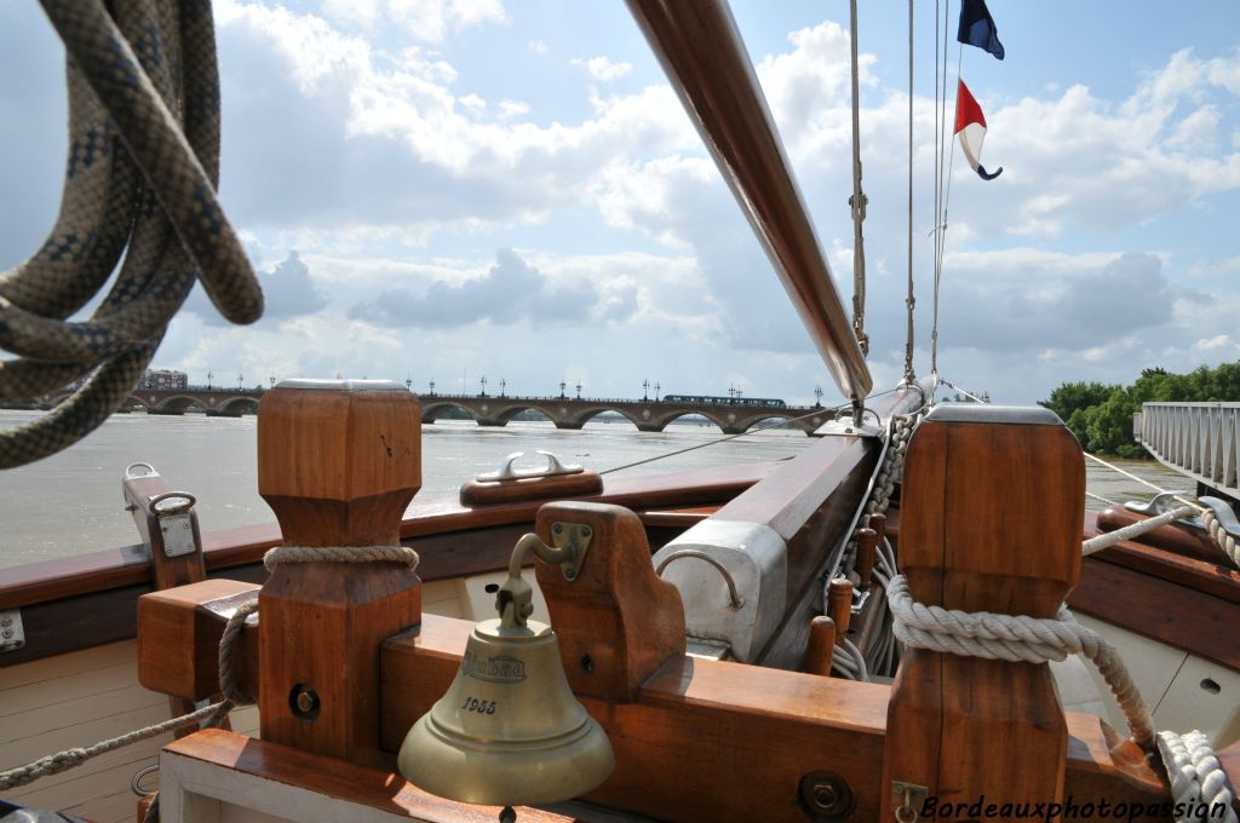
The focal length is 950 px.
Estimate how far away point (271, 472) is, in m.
1.525
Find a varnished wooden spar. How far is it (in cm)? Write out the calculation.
Pixel: (803, 531)
Endpoints: (733, 654), (907, 386)
Apparent span = √((907 − 733)² + (654 − 386)²) = 320 px
True span ≈ 87.5 cm
Depth = focal length × true span ÷ apparent span = 950 × 87.5 ÷ 320 = 259.8 cm
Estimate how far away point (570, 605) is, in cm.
145.3
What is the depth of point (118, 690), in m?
2.563
